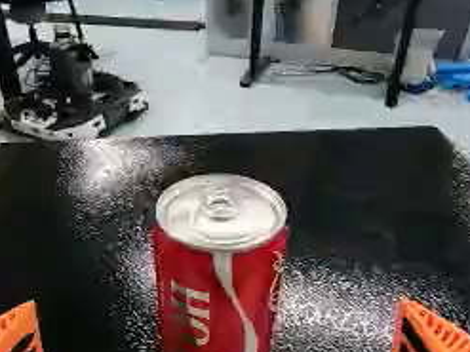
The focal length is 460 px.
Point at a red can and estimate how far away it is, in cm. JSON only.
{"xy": [221, 223], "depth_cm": 18.5}
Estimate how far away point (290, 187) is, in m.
0.398
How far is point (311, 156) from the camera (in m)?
0.444
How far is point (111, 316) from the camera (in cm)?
27.6
